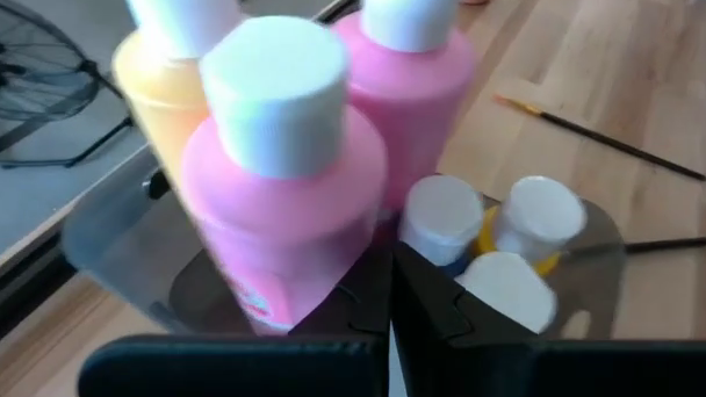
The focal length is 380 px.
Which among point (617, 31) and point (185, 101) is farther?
point (617, 31)

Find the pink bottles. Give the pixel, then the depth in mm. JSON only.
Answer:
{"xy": [287, 208], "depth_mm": 83}

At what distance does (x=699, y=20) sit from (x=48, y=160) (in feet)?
5.61

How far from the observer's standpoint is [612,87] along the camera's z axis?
34.1 cm

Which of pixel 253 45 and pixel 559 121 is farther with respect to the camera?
pixel 559 121

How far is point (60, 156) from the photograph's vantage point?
132.6 centimetres

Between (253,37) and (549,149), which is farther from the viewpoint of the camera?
(549,149)

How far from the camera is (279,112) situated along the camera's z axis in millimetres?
68

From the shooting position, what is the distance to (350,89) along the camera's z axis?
0.372 feet

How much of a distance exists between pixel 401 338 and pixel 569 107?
1.029 ft

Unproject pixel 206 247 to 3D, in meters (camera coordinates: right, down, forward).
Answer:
(-0.088, 0.029, 0.224)

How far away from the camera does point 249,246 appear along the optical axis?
8.5cm

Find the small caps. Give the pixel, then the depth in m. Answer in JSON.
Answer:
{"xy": [441, 216], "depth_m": 0.127}

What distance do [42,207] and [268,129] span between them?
150.1 centimetres

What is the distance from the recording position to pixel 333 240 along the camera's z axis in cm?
8.6

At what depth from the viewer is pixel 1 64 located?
109.1 centimetres

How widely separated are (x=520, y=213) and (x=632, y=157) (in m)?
0.23

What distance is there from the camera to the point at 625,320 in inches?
8.44

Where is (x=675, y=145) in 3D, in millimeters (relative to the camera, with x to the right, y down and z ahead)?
(263, -43, 301)
